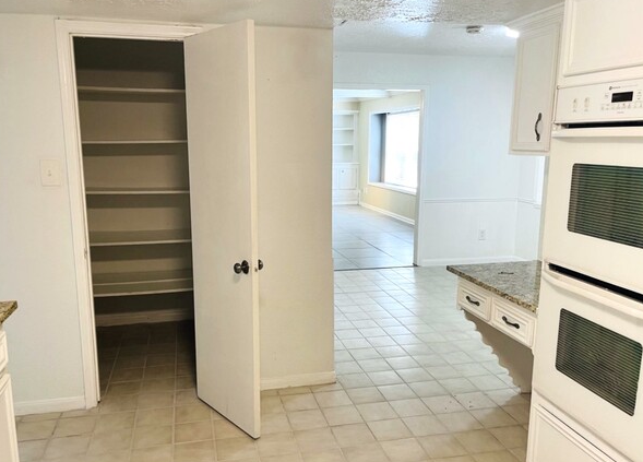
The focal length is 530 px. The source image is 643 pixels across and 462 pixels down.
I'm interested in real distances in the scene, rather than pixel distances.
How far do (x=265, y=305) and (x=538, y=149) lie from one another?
1.67 meters

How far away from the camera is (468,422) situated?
2.76 meters

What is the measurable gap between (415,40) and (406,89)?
0.98 metres

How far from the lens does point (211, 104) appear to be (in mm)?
2546

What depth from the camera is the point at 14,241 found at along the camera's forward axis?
266cm

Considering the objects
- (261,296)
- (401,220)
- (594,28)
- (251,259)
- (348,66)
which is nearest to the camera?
(594,28)

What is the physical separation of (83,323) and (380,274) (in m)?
3.61

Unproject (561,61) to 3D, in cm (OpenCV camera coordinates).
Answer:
(88, -62, 196)

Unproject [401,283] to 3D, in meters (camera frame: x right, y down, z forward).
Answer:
(0.82, 0.54, 5.47)

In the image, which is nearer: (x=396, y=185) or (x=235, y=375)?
(x=235, y=375)

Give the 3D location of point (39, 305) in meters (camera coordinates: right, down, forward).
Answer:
(-1.48, 0.39, 2.74)

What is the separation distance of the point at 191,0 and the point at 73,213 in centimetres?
123

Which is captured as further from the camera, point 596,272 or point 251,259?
point 251,259

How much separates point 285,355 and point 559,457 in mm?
1552

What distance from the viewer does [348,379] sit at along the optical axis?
127 inches

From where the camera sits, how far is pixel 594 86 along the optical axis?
179cm

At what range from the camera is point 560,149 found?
198cm

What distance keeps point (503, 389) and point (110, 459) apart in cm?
219

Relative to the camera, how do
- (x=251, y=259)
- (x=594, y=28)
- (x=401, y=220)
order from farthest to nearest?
1. (x=401, y=220)
2. (x=251, y=259)
3. (x=594, y=28)

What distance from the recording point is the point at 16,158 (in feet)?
8.55

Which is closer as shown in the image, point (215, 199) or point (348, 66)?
point (215, 199)

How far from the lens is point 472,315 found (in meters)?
2.91

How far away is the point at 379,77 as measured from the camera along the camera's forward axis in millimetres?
5664
